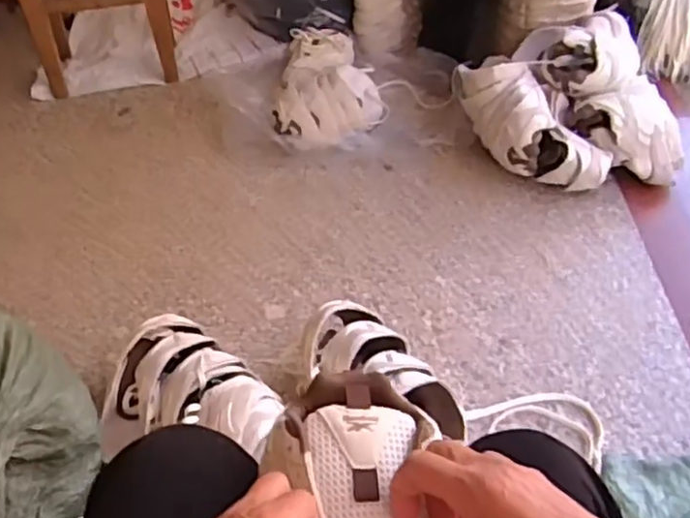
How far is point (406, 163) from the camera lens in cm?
136.3

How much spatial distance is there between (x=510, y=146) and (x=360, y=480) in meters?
0.938

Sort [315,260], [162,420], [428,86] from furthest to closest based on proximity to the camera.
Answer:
[428,86] → [315,260] → [162,420]

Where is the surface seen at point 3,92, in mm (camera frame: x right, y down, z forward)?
(-863, -420, 1595)

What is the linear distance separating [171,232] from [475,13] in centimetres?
83.9

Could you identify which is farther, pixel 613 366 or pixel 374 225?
pixel 374 225

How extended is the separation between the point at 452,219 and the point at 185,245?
49.5cm

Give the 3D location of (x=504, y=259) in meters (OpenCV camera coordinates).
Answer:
(0.276, 0.000, 1.190)

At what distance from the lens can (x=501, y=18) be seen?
56.54 inches

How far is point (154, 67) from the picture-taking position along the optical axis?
1618 millimetres

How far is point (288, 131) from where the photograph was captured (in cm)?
134.0

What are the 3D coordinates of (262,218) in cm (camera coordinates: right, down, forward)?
(-15.5, -7.6, 124.0)

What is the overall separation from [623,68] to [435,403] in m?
0.753

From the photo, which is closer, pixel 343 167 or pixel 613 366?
pixel 613 366

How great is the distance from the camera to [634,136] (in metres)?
1.253

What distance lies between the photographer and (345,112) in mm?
1350

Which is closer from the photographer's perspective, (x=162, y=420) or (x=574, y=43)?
(x=162, y=420)

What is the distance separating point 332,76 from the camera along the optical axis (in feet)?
4.493

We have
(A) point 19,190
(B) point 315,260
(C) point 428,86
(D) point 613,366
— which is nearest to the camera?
(D) point 613,366

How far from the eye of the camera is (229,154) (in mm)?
1364

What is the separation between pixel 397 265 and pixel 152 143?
2.076 ft

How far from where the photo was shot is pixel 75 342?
1.029 m

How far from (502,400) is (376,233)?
37.7 centimetres
